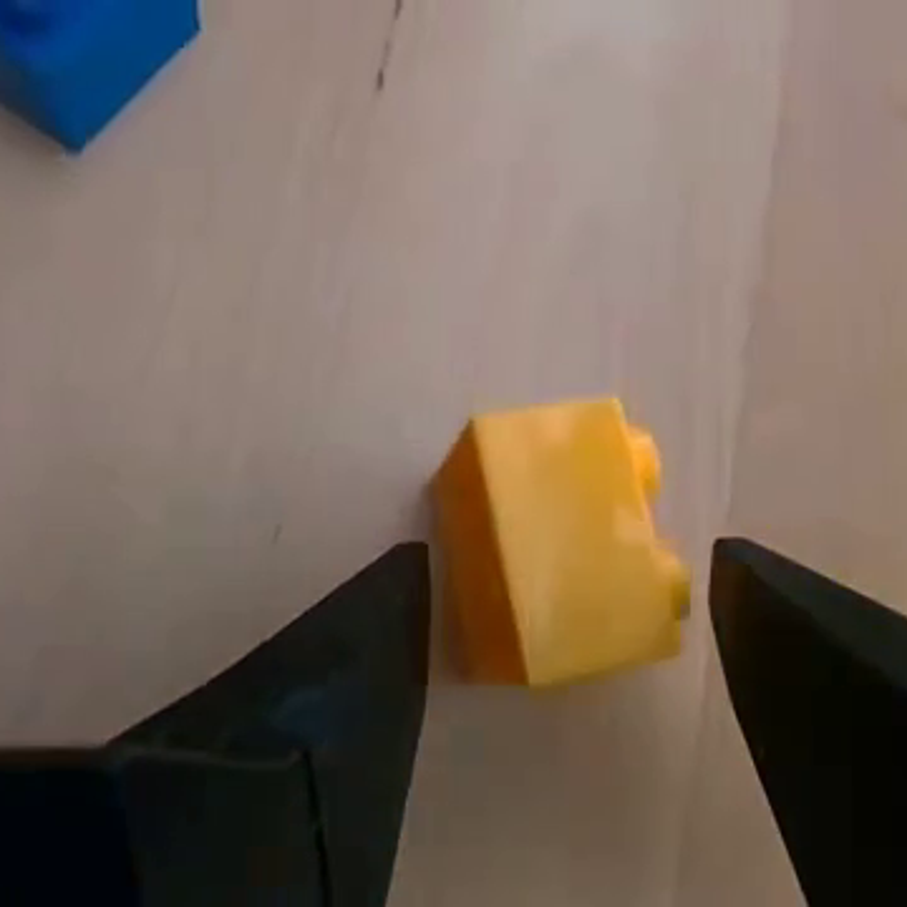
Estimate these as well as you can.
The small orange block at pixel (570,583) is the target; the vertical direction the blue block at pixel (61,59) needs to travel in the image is down.
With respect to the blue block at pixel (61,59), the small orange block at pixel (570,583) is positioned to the right in the frame.
